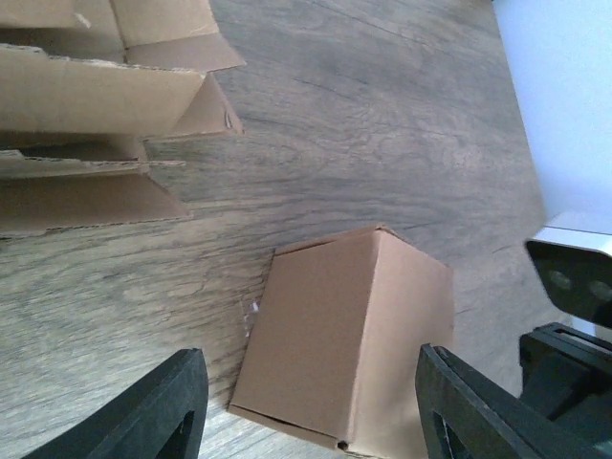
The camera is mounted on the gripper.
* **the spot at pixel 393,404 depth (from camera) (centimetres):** 17.2
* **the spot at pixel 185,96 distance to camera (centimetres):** 17.0
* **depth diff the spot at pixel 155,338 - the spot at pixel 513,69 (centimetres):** -50.3
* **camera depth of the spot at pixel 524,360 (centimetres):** 19.1
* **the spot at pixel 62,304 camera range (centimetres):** 18.8
